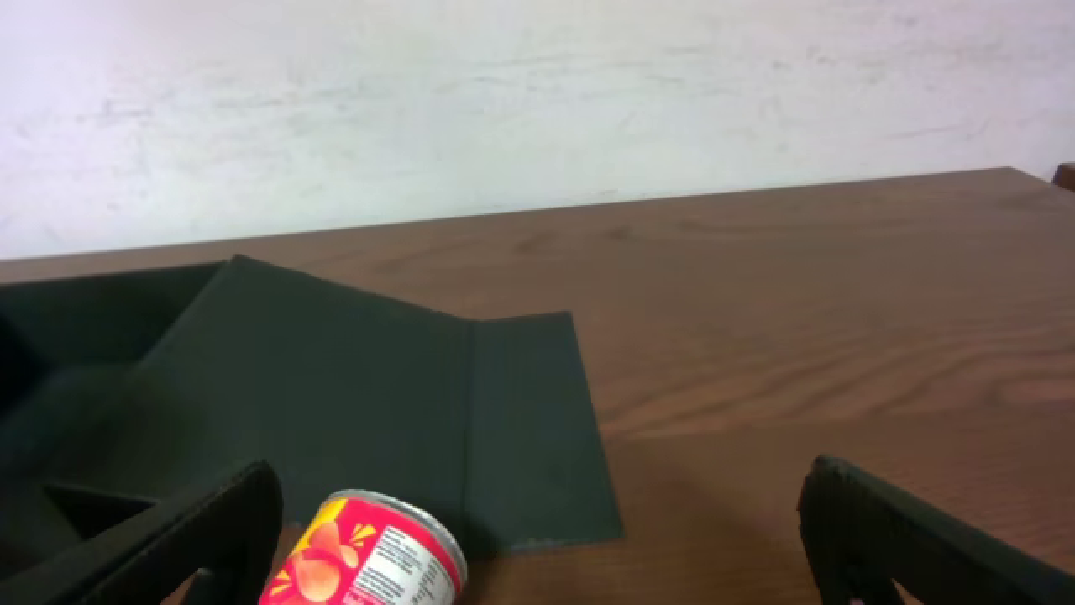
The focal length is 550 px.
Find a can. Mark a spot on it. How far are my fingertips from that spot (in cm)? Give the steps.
Where the fingertips would meet: pixel (531, 500), depth ≈ 9.5 cm
Can: pixel (375, 555), depth ≈ 19.2 cm
Ahead = object depth - fingertip depth = 19.2 - 9.5 = 9.7 cm
Right of the fingertips ≈ -5.5 cm
Down from the fingertips ≈ 5.5 cm
Total distance = √(ahead² + right² + down²) = √(9.7² + (-5.5)² + 5.5²) = 12.4 cm
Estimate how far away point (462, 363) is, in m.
0.385
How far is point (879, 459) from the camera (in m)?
0.289
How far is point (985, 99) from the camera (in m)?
0.578
